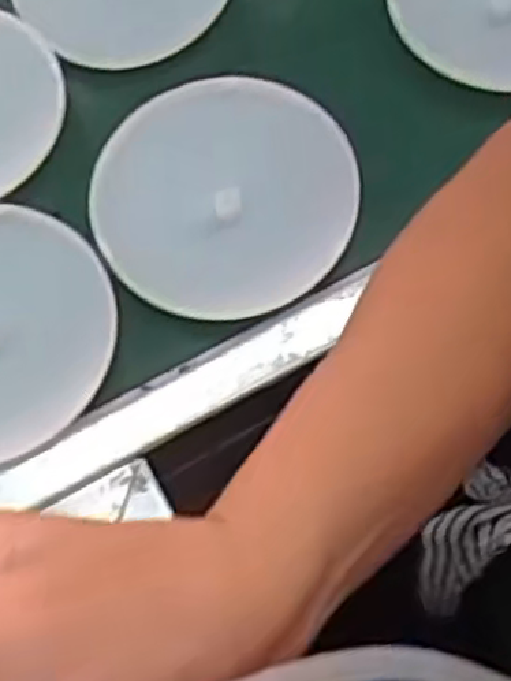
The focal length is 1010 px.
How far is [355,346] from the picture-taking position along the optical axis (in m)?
0.29

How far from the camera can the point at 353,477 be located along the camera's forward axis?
26.8 cm

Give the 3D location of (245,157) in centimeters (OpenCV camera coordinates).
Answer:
(-0.4, -7.9, 43.9)

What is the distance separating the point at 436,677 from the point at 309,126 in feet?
0.87

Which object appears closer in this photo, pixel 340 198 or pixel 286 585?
pixel 286 585

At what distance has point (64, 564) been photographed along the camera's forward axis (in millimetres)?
220

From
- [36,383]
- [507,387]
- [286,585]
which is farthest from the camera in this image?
[36,383]

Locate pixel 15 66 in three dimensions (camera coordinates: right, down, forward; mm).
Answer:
(-109, -125, 468)

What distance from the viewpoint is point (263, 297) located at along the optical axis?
42.0 centimetres

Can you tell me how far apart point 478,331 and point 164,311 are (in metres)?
0.16

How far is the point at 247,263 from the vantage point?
1.403 feet

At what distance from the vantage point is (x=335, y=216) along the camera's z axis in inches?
16.62

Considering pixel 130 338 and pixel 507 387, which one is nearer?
pixel 507 387

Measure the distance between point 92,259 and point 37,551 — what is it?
0.22m

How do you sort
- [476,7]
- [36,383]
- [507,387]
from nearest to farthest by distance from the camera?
[507,387] < [36,383] < [476,7]

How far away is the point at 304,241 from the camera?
425mm

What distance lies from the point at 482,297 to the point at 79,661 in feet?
0.53

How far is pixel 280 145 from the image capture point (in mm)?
437

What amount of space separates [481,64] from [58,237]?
222 mm

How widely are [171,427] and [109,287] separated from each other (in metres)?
0.07

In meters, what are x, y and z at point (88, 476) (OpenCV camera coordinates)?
(-0.064, 0.053, 0.397)

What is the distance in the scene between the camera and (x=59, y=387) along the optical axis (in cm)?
42.2

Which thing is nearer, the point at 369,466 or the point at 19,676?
the point at 19,676
